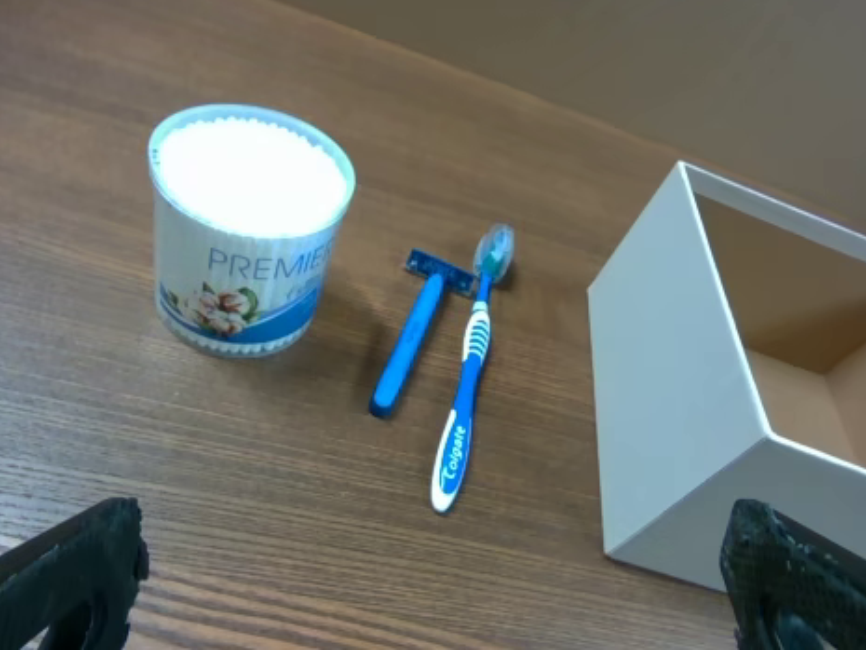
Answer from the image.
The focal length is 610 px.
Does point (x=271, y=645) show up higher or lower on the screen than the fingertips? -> lower
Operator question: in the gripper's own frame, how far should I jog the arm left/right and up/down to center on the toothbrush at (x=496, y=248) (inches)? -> right 1.4 / down 2.0
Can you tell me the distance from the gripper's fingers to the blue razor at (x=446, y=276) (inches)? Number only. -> 10.3
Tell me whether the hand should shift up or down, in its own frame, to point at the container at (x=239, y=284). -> down
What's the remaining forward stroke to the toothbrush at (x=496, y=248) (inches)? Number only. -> 10.7
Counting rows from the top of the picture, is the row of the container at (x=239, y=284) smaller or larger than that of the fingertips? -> smaller
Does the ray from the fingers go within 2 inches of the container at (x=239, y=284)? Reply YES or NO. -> NO
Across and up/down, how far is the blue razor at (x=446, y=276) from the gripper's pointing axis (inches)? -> right 0.2 / down 2.4
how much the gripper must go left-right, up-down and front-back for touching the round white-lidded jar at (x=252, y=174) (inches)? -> left 2.9 / up 0.7 / forward 6.7
